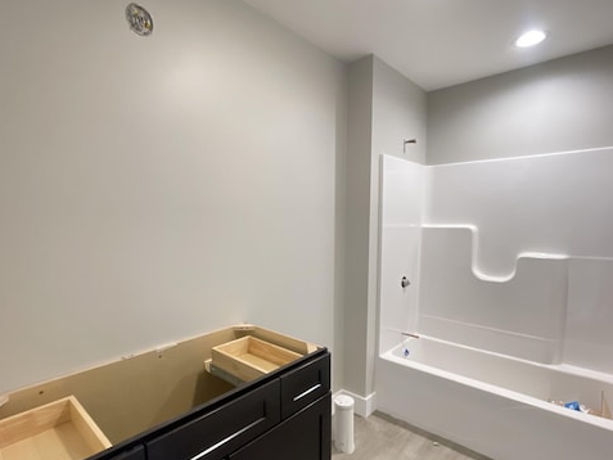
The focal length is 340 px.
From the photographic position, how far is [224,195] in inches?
68.2

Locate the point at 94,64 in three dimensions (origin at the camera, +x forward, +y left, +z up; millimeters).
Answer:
(1281, 796, 609)

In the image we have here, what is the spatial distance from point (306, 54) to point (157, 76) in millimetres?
1063

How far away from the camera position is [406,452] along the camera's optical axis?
2102mm

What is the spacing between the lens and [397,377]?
244 cm

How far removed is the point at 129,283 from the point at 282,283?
0.92 meters

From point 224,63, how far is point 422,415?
2505 millimetres

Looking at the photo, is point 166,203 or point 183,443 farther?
point 166,203

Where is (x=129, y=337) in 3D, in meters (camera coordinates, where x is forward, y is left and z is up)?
(1.36, 0.75, -0.46)

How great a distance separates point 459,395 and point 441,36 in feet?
7.30

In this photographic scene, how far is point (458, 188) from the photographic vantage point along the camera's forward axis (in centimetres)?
293

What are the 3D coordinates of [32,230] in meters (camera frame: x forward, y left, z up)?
(1.12, 0.95, -0.01)

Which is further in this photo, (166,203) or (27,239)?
(166,203)

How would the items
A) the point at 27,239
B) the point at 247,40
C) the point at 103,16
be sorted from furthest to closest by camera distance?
the point at 247,40 → the point at 103,16 → the point at 27,239

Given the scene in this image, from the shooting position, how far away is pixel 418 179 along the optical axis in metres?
2.99

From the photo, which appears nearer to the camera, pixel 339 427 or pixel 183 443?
pixel 183 443

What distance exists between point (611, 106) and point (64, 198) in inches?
126

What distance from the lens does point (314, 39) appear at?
2205 millimetres

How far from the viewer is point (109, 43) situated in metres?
1.32

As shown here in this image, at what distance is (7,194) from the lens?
1.08 m

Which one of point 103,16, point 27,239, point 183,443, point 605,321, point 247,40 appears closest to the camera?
point 183,443

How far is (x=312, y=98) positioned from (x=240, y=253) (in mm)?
1117

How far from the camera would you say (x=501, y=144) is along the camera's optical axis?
9.29 feet
